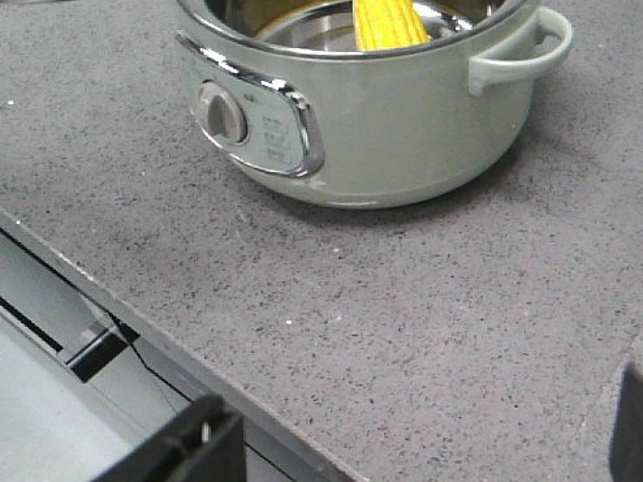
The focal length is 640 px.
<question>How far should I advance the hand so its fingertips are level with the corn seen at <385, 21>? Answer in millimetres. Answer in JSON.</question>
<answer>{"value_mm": 368}</answer>
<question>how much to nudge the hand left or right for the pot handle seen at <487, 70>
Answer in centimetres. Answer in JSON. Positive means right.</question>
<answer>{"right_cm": 3.7}</answer>
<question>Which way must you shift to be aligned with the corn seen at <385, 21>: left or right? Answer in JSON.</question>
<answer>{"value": "left"}</answer>
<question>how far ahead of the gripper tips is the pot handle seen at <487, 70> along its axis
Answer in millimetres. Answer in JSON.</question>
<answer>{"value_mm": 276}</answer>
